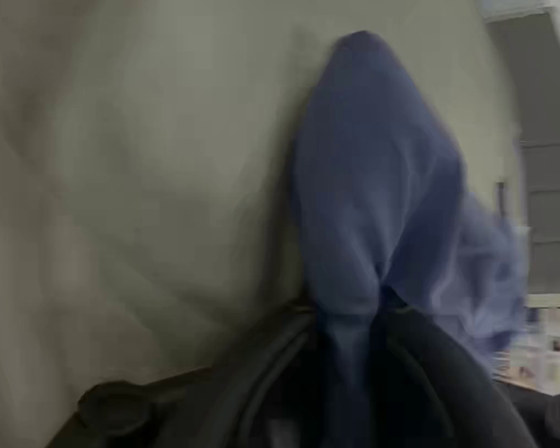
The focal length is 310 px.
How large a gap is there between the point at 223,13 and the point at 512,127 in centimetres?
105.0

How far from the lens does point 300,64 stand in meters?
0.11

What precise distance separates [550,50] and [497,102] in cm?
58.1

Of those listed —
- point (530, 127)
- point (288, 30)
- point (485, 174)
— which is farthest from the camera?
point (530, 127)

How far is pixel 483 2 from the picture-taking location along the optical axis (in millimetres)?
879

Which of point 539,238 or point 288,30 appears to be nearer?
point 288,30

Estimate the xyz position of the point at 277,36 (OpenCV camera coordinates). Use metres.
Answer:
(-0.003, -0.064, 0.095)

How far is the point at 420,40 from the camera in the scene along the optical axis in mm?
205

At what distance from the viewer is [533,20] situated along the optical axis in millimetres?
764

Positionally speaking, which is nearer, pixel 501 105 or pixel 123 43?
pixel 123 43

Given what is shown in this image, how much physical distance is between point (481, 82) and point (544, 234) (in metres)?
0.59

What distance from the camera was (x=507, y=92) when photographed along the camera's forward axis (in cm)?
78.8

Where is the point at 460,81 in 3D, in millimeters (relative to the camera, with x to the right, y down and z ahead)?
(218, -172, 306)

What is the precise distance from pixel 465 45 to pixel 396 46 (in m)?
0.32

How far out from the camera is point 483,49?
55.3cm

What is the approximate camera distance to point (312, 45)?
0.11m

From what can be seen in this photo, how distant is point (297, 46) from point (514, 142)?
99.5 cm

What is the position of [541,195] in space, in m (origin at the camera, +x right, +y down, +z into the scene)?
(0.802, -0.051, 0.726)

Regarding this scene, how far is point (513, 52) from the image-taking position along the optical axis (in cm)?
82.2

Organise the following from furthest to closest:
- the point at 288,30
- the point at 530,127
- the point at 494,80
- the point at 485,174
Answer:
the point at 530,127 > the point at 494,80 > the point at 485,174 > the point at 288,30

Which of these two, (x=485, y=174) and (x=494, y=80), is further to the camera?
(x=494, y=80)

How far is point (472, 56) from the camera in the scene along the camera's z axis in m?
0.41

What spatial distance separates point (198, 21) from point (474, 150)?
40.1 cm
